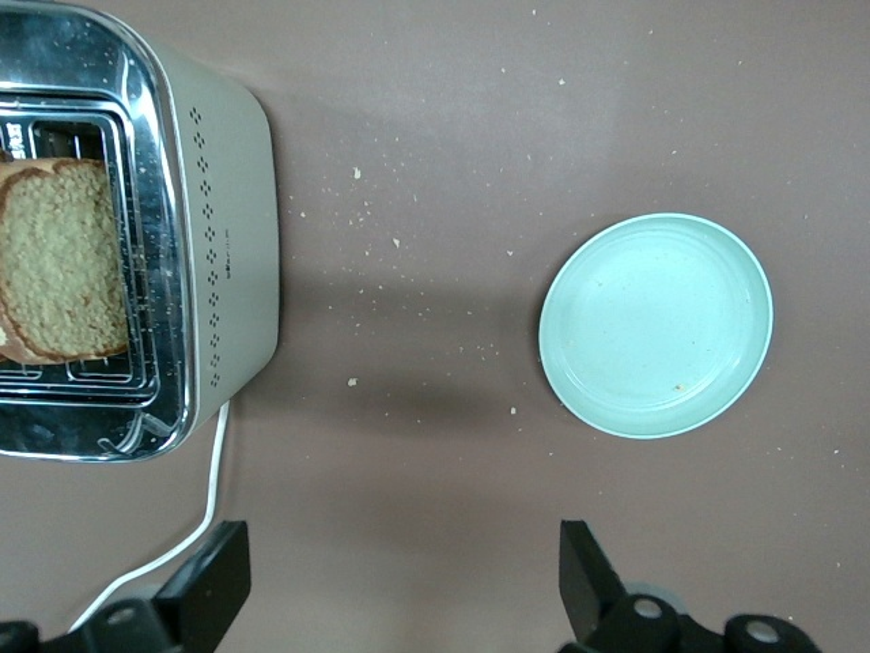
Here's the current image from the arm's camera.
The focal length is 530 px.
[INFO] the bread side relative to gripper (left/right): left
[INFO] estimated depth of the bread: 27.0 cm
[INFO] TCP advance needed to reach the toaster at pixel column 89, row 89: 10.8 cm
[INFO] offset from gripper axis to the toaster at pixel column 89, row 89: left by 16.3 cm and up by 17.3 cm
